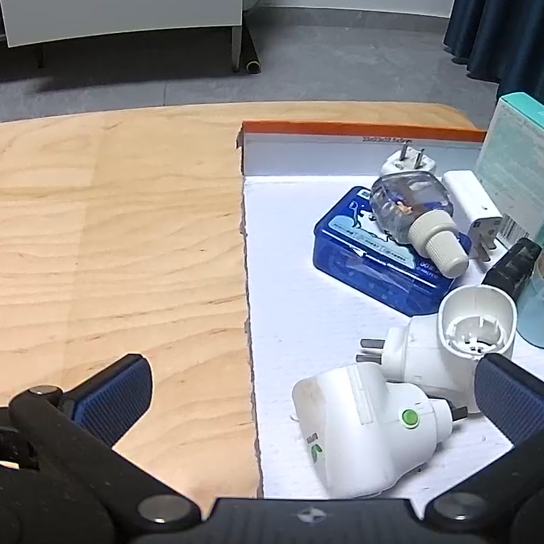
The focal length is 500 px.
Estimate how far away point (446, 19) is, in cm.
168.3
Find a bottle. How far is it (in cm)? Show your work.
Pixel: (412, 208)
Opposite edges: (388, 235), (452, 217)
Size in the image = √((452 − 388)² + (235 − 217)²) = 66 px
Physical size ≈ 3.9 cm
Distance = focal length × physical size / size in the image = 500 × 3.9 / 66 = 29.5 cm
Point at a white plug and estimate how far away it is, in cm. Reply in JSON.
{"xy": [371, 430], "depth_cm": 20.0}
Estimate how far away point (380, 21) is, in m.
1.641
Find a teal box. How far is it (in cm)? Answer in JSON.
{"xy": [532, 165], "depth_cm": 32.5}
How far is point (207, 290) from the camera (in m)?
0.297
